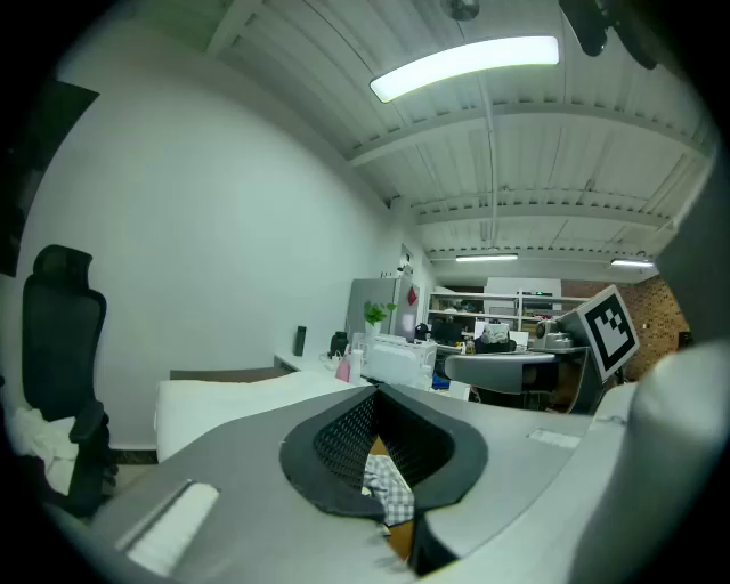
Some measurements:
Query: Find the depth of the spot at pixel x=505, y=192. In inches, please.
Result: ~63.5 in
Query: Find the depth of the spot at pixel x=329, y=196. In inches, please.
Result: ~56.6 in
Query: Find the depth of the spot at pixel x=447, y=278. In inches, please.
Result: ~162.9 in
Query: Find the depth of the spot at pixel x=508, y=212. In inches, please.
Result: ~71.8 in
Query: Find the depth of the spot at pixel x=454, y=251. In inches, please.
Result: ~140.2 in
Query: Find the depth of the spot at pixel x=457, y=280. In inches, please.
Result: ~160.2 in
